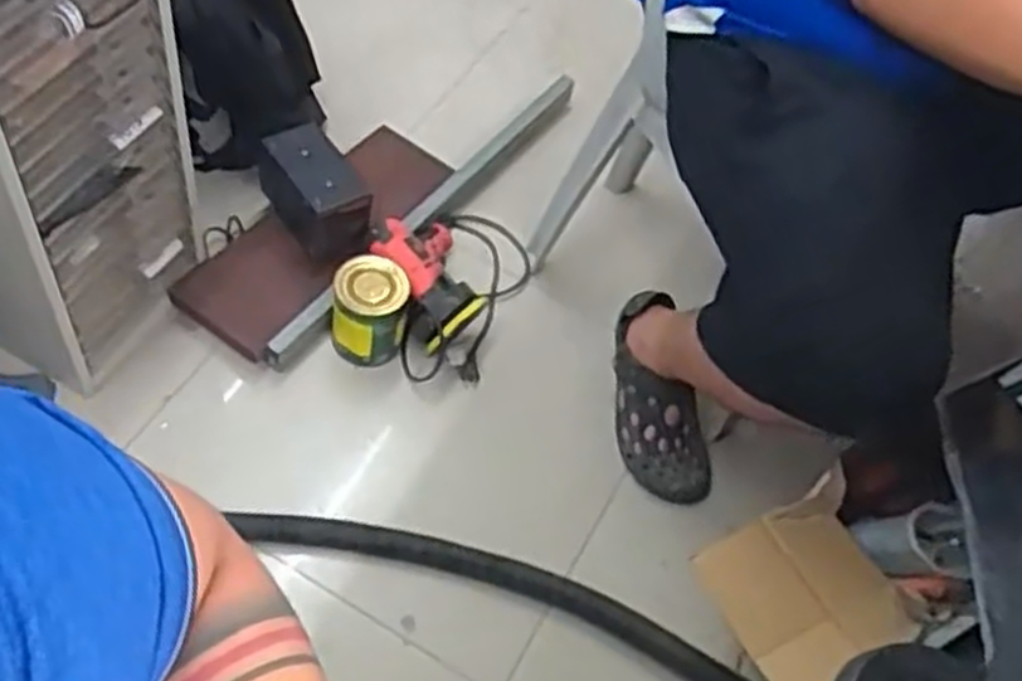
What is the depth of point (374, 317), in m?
1.354
